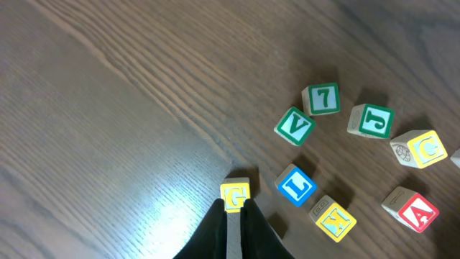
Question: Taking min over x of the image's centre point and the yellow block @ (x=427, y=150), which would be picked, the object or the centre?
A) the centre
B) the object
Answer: A

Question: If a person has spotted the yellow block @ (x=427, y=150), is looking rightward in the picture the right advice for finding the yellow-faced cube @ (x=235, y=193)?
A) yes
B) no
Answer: B

